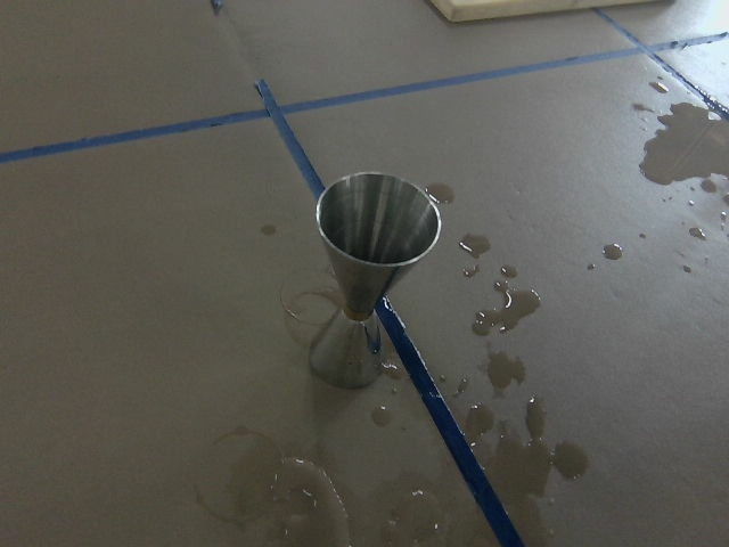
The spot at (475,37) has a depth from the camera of 0.513 meters.
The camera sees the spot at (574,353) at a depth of 0.314 meters.
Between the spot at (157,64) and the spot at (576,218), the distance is 0.346 meters.
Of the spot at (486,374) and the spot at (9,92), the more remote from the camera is the spot at (9,92).
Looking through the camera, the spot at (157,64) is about 0.423 meters away.
